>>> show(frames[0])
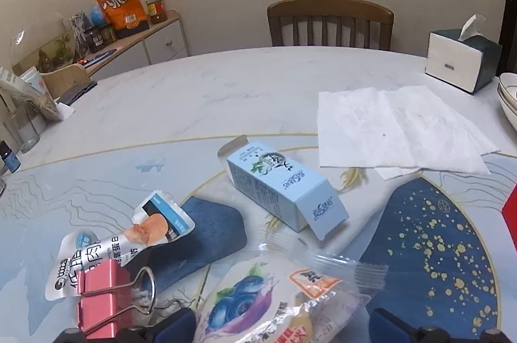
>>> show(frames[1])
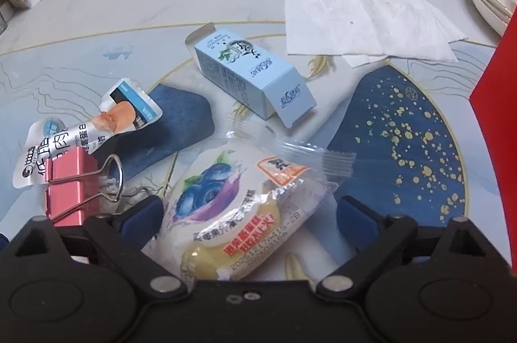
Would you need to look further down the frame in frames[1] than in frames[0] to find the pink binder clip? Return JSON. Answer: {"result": "no"}
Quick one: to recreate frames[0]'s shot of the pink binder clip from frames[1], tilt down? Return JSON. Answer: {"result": "no"}
